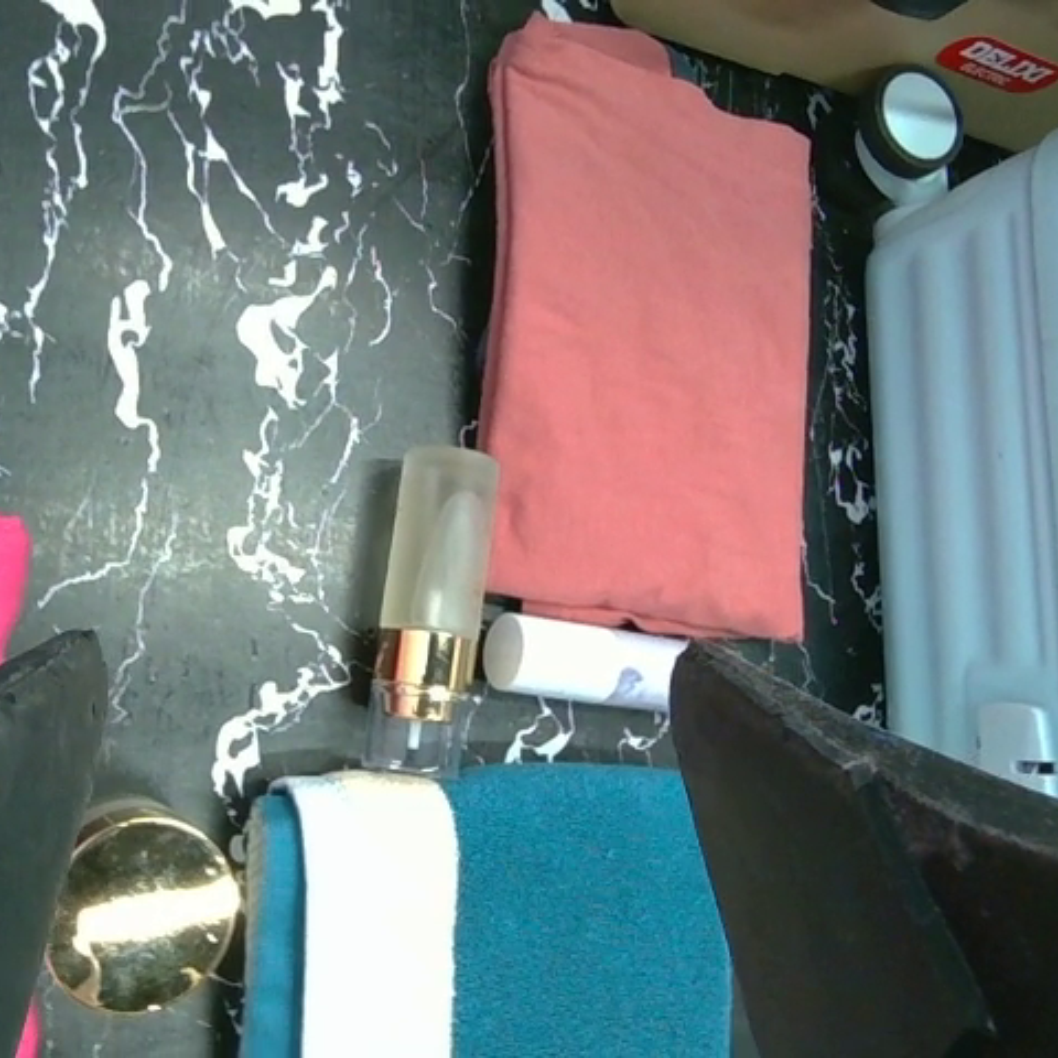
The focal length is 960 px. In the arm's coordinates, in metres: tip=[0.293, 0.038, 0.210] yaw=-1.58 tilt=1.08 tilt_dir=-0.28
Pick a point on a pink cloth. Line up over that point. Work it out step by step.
Pink cloth: at (646, 325)
Where the gripper would land: (134, 658)
Offset right in the picture: about 0.205 m
Offset up in the picture: about 0.144 m
Picture right, in the arm's axes = (cos(yaw), sin(yaw)) = (cos(-1.58), sin(-1.58)) = (-0.009, -1.000)
Picture up, in the arm's axes = (-sin(yaw), cos(yaw)) = (1.000, -0.009)
Move = offset right * picture right + offset up * picture up = 0.205 * (-0.009, -1.000) + 0.144 * (1.000, -0.009) = (0.142, -0.206) m
New position = tip + move = (0.293, 0.038) + (0.142, -0.206) = (0.435, -0.168) m
Length of the move = sqrt(0.142^2 + (-0.206)^2) = 0.250 m
Lined up to begin with (within 0.02 m)? 0.250 >= 0.02, so no
